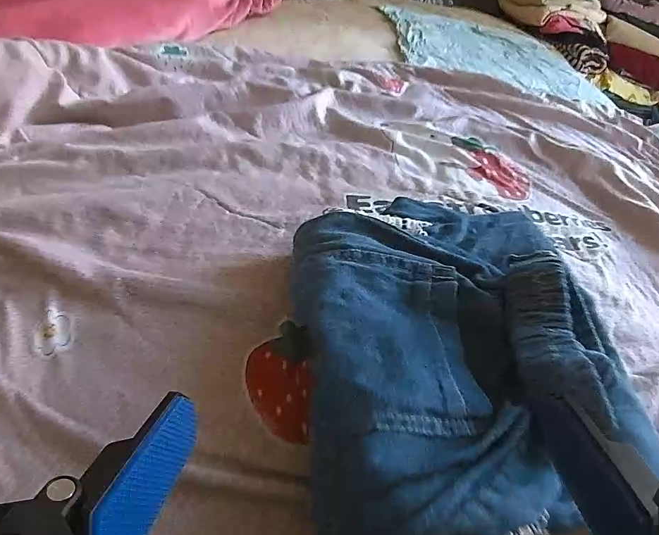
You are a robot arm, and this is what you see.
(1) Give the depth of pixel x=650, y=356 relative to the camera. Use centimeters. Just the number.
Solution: 24.0
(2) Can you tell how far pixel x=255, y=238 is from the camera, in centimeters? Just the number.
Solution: 28.7
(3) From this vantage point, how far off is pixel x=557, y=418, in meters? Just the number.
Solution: 0.094
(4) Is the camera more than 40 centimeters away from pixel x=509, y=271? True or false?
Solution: false
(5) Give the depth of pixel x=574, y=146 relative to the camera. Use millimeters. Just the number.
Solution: 451
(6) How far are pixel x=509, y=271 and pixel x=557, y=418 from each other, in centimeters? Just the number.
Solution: 12.6
